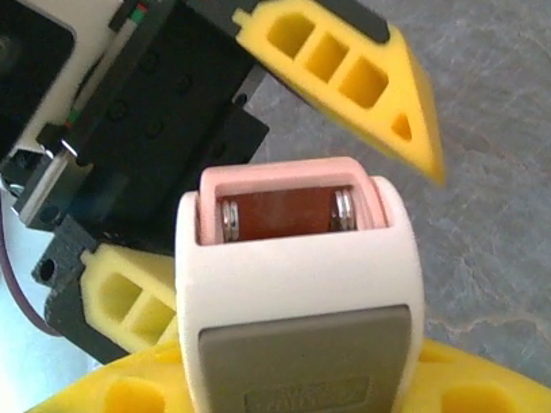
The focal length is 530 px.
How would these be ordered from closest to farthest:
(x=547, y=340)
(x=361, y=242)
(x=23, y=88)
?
(x=361, y=242) → (x=23, y=88) → (x=547, y=340)

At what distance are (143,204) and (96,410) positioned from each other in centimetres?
11.0

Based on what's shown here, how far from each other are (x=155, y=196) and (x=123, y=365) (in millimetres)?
101

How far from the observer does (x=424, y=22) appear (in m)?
0.46

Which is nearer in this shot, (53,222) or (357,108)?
(357,108)

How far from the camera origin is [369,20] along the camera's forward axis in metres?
0.13

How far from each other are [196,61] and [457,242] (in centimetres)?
23.8

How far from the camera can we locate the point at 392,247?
6.0cm

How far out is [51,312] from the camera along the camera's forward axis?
142mm

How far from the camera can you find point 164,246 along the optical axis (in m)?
0.17

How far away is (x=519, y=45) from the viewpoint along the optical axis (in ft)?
1.28

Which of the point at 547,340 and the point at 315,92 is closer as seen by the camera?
the point at 315,92

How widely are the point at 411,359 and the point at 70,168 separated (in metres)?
0.12

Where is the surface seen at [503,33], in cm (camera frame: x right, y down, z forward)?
(18.4, -14.0, 40.4)

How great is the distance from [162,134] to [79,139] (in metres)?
0.03

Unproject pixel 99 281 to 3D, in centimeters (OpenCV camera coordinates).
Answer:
(-4.5, 1.9, 14.0)

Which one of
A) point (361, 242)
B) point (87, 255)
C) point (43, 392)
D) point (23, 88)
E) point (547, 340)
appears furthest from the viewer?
point (43, 392)

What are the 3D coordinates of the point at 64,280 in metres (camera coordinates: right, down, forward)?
(-0.055, 0.019, 0.143)

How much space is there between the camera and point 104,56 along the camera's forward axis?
15.6cm

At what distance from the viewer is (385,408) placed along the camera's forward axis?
0.236ft

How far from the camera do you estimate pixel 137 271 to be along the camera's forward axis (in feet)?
0.45

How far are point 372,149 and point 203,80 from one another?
0.27 metres

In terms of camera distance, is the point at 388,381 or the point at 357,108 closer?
the point at 388,381
